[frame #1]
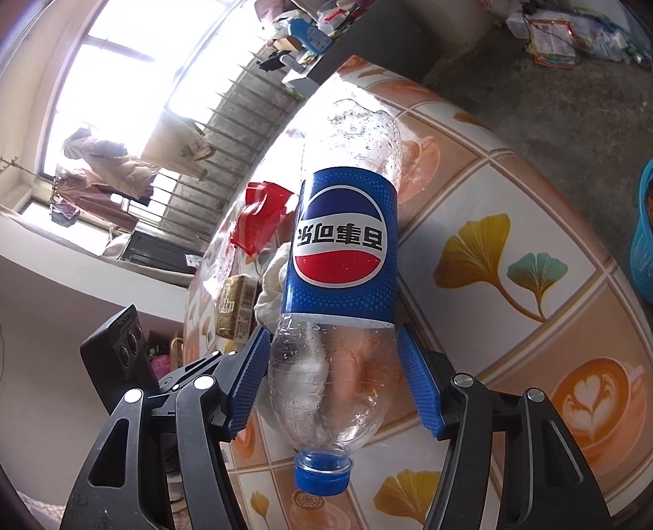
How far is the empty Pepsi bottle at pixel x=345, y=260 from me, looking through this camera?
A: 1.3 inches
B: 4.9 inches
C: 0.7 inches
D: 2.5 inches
B: 4.9 inches

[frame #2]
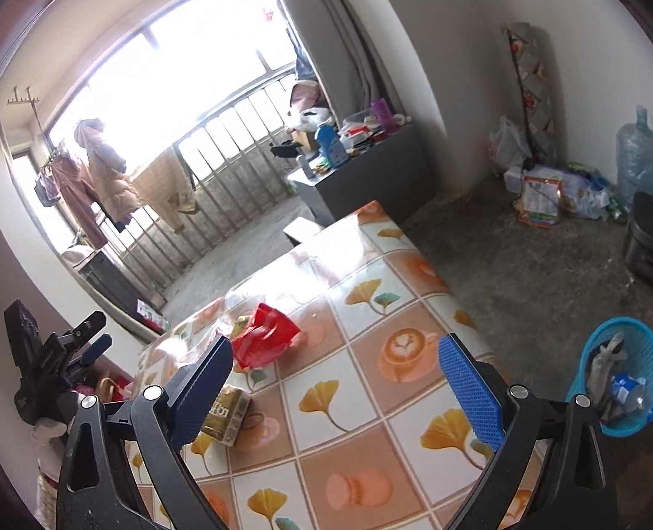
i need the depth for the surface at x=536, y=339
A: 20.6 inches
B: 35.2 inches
A: 20.6 inches

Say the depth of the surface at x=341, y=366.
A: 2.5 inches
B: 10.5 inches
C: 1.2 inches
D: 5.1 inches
B: 10.5 inches

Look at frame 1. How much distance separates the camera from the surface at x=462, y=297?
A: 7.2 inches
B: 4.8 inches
B: 4.8 inches

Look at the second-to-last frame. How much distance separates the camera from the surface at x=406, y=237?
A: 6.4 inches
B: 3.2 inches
A: 6.4 inches

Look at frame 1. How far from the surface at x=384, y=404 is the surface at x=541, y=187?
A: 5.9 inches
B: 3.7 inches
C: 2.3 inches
A: 5.9 inches

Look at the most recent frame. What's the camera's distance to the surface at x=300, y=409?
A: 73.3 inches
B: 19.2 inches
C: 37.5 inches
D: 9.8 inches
D: 9.8 inches

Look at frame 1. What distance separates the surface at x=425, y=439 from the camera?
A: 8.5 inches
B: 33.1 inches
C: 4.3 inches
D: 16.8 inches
C: 4.3 inches

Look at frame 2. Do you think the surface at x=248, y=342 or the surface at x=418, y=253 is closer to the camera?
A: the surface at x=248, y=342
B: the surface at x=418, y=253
A: the surface at x=248, y=342

